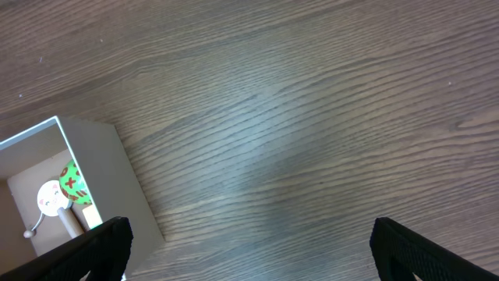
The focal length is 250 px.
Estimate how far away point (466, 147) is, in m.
0.331
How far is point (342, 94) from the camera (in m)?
0.346
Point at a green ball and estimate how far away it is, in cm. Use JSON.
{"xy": [73, 187], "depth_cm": 29.8}
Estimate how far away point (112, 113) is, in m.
0.369
